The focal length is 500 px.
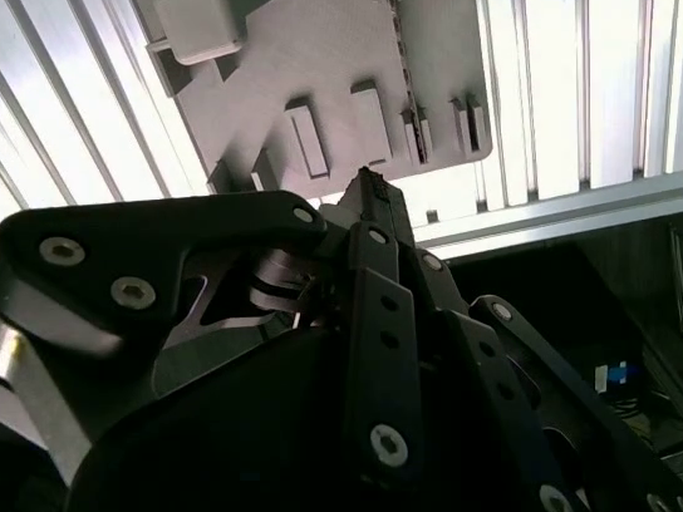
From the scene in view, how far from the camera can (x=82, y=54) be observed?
333mm

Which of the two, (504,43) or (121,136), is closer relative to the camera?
(504,43)

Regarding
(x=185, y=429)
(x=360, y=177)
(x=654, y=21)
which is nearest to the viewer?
(x=185, y=429)

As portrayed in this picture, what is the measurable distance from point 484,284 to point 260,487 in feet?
4.338

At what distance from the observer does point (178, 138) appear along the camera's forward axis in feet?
1.202

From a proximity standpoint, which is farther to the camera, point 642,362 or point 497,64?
point 642,362

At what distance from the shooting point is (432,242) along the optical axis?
0.414 metres

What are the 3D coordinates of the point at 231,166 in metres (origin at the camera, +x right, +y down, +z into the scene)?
(-0.082, -0.067, 0.370)

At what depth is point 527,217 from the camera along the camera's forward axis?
398mm

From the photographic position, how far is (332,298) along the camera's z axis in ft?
0.346

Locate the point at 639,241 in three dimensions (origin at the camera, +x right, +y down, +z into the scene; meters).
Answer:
(0.786, -0.038, 1.303)

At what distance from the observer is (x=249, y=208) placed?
0.341ft

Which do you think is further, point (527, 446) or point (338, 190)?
point (338, 190)

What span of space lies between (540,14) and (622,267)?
122.8 cm

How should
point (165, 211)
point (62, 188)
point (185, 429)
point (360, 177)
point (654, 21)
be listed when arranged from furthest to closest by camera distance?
point (62, 188), point (654, 21), point (360, 177), point (165, 211), point (185, 429)

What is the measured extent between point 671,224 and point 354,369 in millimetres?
1330

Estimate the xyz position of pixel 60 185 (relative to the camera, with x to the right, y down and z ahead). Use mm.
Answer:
(-223, -56, 388)

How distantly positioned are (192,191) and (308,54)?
0.469 ft

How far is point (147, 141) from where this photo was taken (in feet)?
1.206

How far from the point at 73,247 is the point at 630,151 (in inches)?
15.48

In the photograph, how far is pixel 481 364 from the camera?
0.089 meters

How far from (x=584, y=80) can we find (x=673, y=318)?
4.489ft

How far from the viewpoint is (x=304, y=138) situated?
34.7cm
